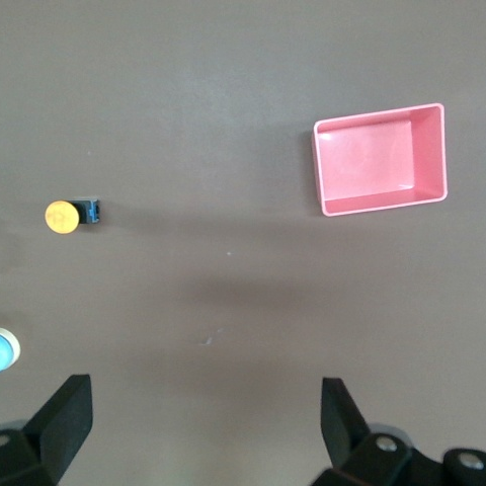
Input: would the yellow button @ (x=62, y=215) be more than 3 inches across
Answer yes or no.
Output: No
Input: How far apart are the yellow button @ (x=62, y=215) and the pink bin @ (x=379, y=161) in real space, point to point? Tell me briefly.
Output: roughly 15.8 inches
